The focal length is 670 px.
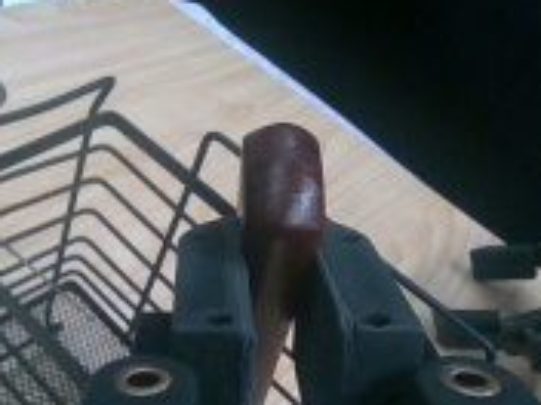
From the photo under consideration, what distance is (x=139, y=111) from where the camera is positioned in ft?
1.571

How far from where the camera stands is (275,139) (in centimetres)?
9.8

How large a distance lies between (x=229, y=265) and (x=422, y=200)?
0.454m

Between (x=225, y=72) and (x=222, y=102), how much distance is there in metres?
0.048

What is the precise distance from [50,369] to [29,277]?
0.174 feet

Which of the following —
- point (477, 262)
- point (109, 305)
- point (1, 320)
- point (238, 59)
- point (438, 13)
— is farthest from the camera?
point (438, 13)

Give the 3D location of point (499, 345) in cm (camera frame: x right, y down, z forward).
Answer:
(12.5, 7.9, 37.7)

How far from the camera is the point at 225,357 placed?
0.246ft

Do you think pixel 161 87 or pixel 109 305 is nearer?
pixel 109 305

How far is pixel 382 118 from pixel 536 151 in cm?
30.5

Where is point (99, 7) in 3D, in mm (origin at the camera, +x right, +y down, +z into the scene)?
(-147, -166, 571)

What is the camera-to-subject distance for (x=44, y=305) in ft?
1.042

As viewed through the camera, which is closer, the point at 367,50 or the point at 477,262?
the point at 477,262

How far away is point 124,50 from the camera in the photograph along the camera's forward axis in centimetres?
53.2

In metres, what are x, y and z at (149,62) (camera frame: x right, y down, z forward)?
(-0.098, -0.111, 0.533)

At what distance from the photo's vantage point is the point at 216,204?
23.0 cm

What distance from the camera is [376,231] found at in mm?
478

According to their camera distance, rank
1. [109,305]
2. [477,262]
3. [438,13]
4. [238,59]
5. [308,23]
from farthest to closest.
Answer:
[308,23] > [438,13] > [238,59] > [477,262] > [109,305]

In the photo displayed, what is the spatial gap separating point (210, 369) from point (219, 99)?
46.5 cm

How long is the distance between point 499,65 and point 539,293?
0.831m

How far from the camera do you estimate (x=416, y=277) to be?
17.92 inches

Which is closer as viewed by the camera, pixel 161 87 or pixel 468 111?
pixel 161 87

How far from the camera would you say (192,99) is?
51.4 cm
